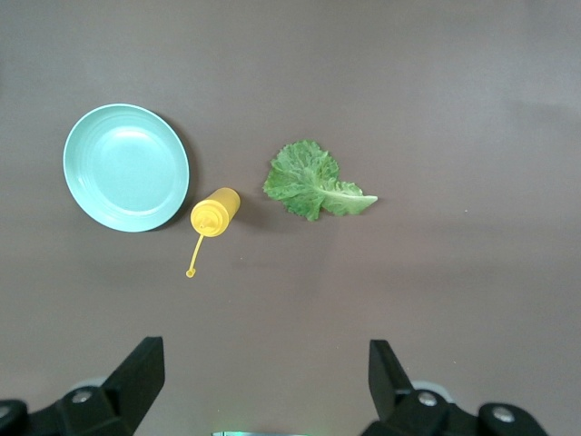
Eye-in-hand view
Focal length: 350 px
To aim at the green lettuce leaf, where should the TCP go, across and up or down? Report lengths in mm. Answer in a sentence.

To face the green lettuce leaf head-on, the hand should translate 32 millimeters right and 74 millimeters up.

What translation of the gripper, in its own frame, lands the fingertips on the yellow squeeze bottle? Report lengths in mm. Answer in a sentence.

Reaching the yellow squeeze bottle means the fingers travel 84 millimeters left, 35 millimeters up and 272 millimeters forward.

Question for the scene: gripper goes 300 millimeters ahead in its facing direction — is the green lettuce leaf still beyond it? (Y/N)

Y

